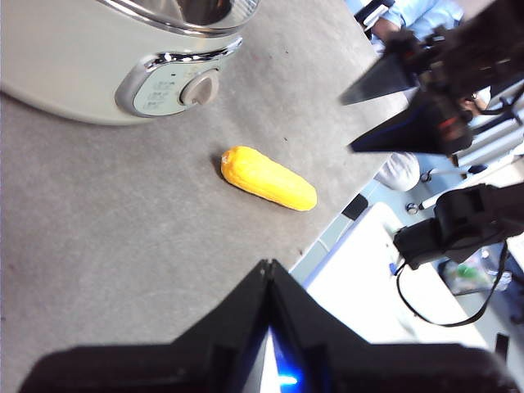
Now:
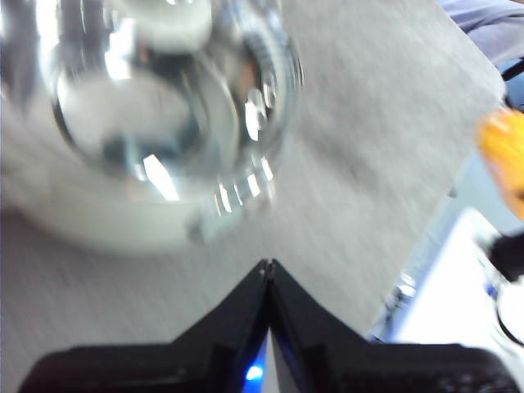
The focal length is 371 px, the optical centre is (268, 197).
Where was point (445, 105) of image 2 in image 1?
[367, 114]
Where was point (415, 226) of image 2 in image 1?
[334, 199]
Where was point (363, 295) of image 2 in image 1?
[282, 243]
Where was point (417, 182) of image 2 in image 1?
[340, 165]
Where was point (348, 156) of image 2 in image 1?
[281, 124]
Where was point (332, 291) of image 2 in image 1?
[253, 230]
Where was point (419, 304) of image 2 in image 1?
[332, 265]
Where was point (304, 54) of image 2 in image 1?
[252, 30]
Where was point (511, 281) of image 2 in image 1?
[411, 267]
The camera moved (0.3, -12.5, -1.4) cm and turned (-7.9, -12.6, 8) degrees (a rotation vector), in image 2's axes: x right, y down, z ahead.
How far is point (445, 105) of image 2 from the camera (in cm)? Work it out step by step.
Match in image 1: (367, 114)
Lens distortion: small
Corrected for the turn = (367, 114) rotated by (7.9, 12.6, -8) degrees = (450, 27)
Disparity in y = 27 - 105 = -78 px
Pixels from centre = 27 - 197 = -170 px
Depth = (focal length * move down - pixels from centre * move ahead) / disparity = (371 * (-12.5) - (-170) * (-1.4)) / (-78) = (-4637.5 - 238) / (-78) = -4875.5 / (-78) = 62.5 cm
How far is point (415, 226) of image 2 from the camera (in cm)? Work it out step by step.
Match in image 1: (334, 199)
Lens distortion: small
Corrected for the turn = (334, 199) rotated by (7.9, 12.6, -8) degrees = (420, 130)
Disparity in y = 130 - 226 = -96 px
Pixels from centre = 130 - 197 = -67 px
Depth = (focal length * move down - pixels from centre * move ahead) / disparity = (371 * (-12.5) - (-67) * (-1.4)) / (-96) = (-4637.5 - 93.8) / (-96) = -4731.3 / (-96) = 49.3 cm
